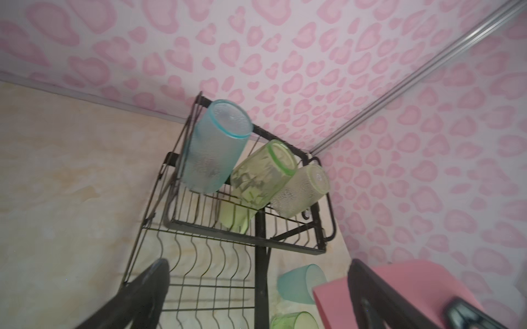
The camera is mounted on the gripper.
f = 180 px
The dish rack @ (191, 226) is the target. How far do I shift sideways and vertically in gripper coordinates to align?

Left: 2.7 inches; down: 2.4 inches

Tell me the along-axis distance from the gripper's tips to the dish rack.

3.6 inches

